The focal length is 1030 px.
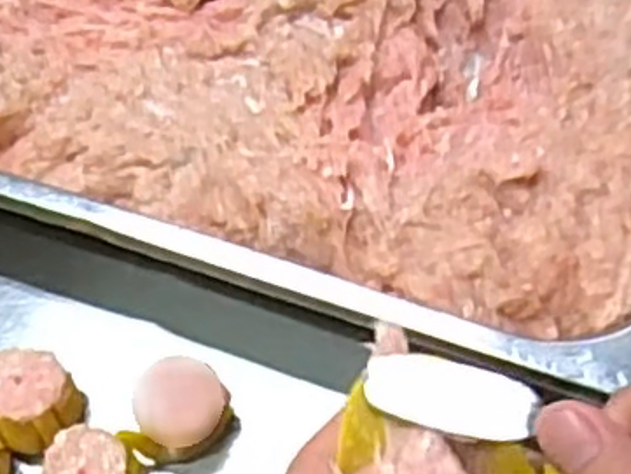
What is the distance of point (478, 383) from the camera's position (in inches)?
12.10

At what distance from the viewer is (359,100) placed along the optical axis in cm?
50.6

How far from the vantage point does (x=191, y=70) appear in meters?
0.51

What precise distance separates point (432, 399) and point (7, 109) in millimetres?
288

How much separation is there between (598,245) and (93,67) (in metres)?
0.26

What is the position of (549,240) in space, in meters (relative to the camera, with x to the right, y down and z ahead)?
(0.100, 0.001, 0.449)

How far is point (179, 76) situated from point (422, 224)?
151mm

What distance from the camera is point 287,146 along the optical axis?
0.48 meters

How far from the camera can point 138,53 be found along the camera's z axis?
1.723ft

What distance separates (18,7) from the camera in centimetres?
55.2

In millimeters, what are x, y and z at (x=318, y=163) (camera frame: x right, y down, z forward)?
(1, -34, 466)

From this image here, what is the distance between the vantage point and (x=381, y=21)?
532 millimetres

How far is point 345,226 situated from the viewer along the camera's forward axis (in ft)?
1.48

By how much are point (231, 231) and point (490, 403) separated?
0.603 feet

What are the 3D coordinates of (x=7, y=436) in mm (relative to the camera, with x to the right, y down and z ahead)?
(-131, 84, 442)

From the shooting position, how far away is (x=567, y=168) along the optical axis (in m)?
0.46
